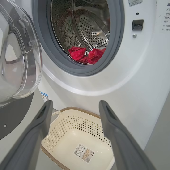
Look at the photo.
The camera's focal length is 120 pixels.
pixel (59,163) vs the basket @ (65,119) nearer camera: pixel (59,163)
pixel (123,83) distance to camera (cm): 34
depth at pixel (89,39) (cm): 74
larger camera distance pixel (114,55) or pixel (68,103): pixel (68,103)
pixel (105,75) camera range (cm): 38
